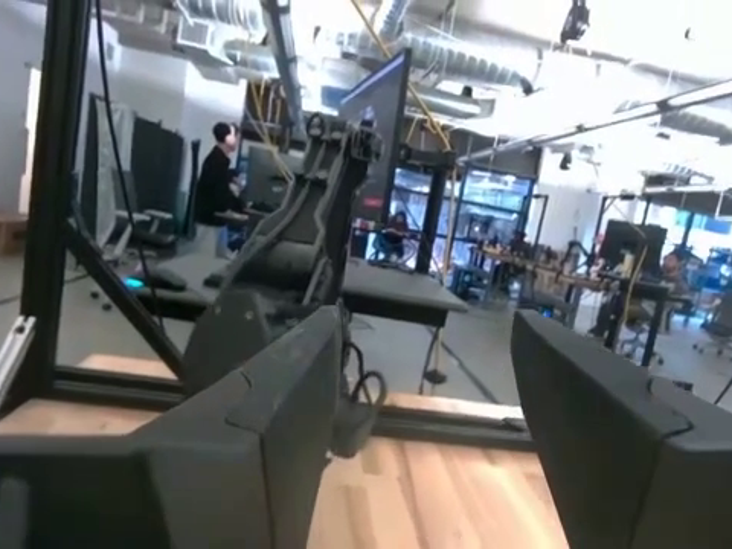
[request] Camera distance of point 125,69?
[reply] 15.8 ft
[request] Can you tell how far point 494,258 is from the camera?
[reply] 17.5 ft
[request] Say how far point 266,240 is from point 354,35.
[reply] 15.0 ft
